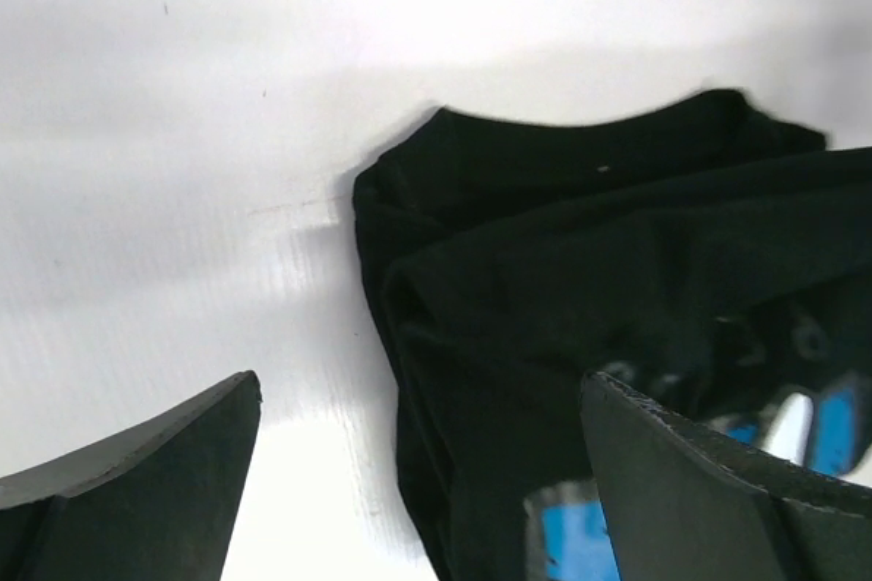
| forward distance from the jaw tips along the approach axis to the black cloth at (673, 189) | 11 cm |
| the black cloth at (673, 189) sideways correction | right by 10 cm |
